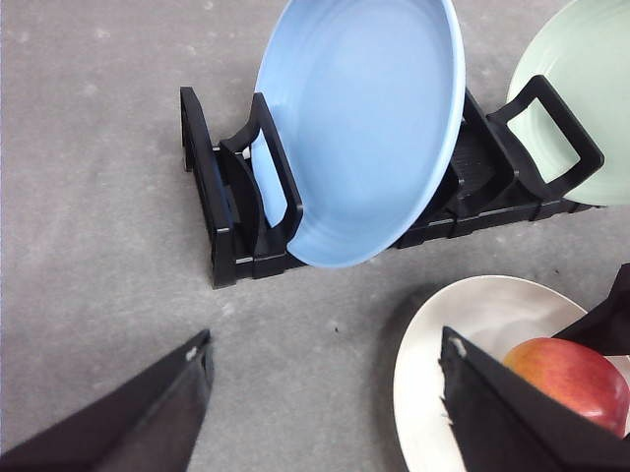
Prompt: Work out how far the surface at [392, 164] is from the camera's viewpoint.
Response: 11.0 in

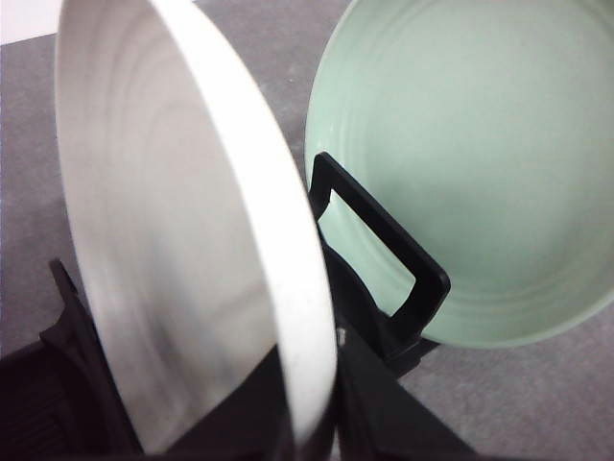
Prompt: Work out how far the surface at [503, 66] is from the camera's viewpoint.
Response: 8.5 in

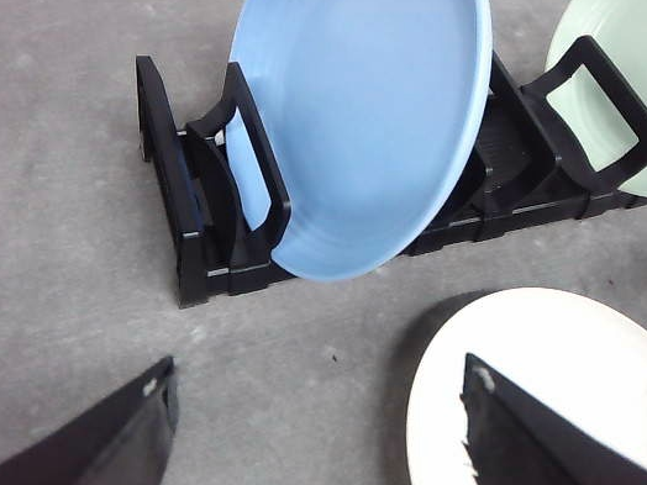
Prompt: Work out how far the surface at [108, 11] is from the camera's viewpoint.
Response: 17.1 in

